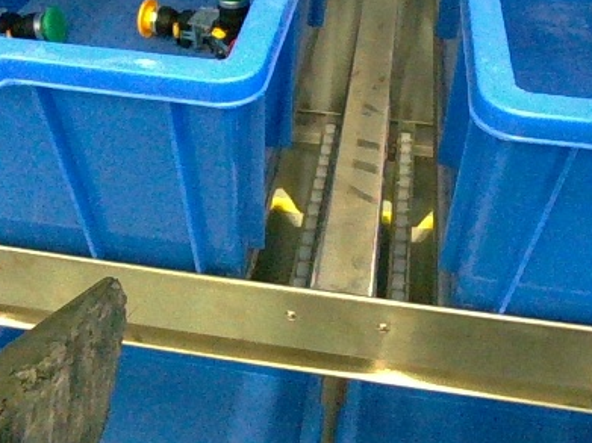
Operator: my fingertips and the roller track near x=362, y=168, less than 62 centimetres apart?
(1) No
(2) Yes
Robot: 2
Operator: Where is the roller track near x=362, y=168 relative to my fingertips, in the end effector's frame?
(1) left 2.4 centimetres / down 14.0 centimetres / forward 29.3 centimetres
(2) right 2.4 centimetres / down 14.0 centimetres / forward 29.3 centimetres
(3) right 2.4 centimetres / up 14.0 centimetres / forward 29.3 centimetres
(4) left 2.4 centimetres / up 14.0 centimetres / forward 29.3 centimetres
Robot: 2
